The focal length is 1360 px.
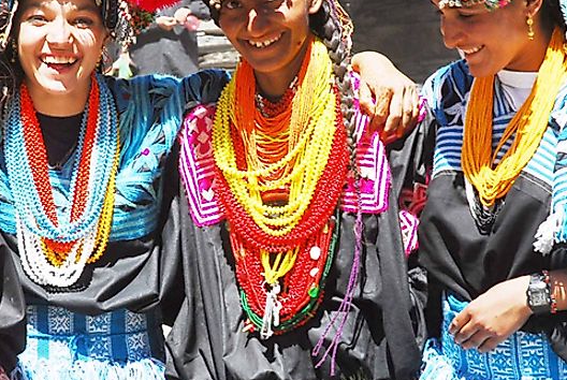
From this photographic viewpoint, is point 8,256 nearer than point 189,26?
Yes

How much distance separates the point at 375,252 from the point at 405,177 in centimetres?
22

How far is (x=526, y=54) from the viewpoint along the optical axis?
3350 millimetres

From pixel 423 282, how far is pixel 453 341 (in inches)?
8.2

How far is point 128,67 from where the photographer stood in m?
8.58

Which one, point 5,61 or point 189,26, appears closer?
point 5,61

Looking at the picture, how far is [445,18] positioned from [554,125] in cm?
37

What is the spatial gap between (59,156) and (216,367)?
0.70m

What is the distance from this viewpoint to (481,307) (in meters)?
3.21

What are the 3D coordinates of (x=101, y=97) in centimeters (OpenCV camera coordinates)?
(-49, -25, 364)

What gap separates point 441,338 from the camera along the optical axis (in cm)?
348

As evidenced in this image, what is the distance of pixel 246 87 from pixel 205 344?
0.68 metres

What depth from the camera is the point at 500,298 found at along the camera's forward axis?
10.5 feet

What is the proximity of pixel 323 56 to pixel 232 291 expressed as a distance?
66cm

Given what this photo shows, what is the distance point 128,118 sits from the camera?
3637 millimetres

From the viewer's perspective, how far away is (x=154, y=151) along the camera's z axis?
11.8ft

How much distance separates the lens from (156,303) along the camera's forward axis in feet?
11.6

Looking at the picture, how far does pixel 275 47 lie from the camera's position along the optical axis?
3482 millimetres

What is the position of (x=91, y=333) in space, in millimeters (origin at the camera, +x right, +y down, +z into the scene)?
(-499, 374, 3518)

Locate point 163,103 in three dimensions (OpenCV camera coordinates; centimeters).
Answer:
(-33, -24, 370)
